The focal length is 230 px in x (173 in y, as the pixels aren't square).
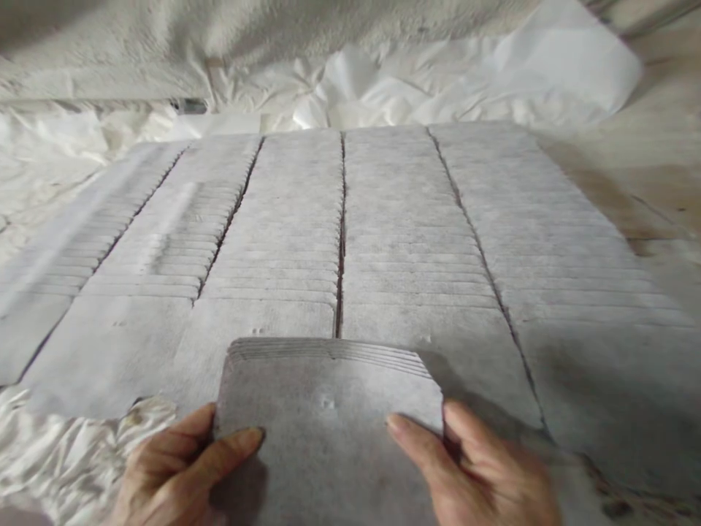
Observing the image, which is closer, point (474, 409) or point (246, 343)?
point (246, 343)

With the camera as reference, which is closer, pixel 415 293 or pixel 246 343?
pixel 246 343

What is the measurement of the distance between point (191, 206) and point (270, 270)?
0.207 m

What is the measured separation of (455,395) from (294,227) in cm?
29.0

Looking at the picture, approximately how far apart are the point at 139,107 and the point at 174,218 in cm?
51.9

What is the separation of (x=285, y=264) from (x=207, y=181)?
0.883 ft

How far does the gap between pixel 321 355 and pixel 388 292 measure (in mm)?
114

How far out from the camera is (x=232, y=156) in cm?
42.4

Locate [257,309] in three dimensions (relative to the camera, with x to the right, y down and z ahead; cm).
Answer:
(-10.3, 6.9, 24.6)

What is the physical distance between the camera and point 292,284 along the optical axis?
0.874 ft

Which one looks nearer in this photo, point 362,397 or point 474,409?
point 362,397

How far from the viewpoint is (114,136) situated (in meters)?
0.510

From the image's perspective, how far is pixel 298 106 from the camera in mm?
511

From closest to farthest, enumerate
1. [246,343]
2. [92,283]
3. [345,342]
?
[246,343] < [345,342] < [92,283]

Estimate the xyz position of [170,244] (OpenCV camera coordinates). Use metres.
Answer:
(-0.246, -0.034, 0.286)

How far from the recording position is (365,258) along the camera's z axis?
294 mm

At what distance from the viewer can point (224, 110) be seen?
20.00 inches

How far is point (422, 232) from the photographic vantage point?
32.3 cm

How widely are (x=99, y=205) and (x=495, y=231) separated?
612mm

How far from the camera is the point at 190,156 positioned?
0.428 meters

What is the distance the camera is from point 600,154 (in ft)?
1.613

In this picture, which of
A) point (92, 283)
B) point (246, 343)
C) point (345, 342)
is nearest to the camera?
point (246, 343)

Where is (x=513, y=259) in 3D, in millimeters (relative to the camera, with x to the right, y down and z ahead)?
(182, -6, 301)
